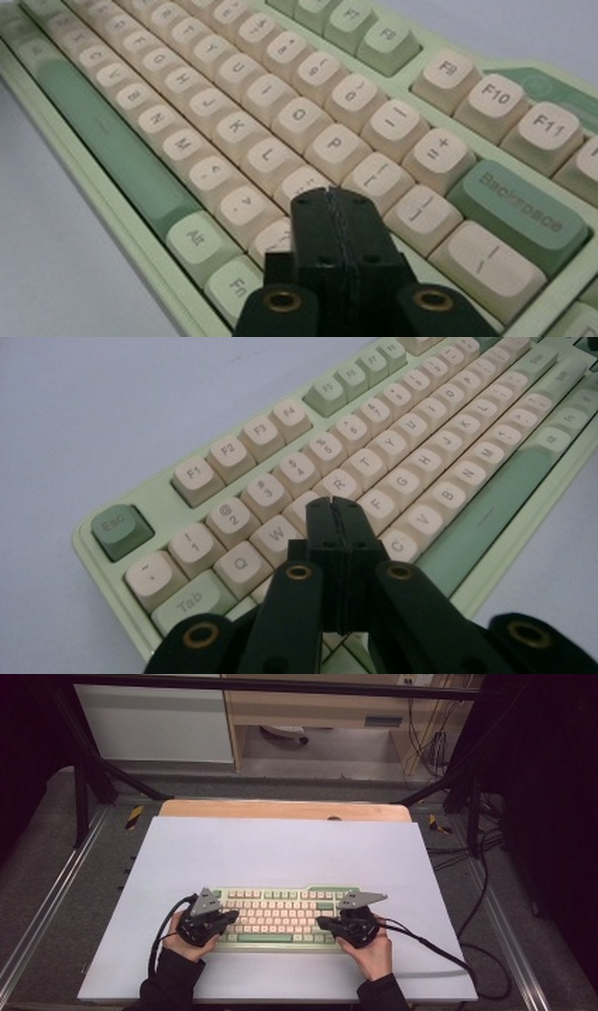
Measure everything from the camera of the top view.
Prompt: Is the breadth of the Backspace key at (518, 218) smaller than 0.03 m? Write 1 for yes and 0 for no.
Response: 1

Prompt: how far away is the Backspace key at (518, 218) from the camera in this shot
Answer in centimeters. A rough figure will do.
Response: ~13 cm

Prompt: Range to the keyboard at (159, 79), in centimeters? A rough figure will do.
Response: ~19 cm

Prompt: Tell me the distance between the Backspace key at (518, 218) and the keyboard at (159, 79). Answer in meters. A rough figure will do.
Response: ~0.15 m

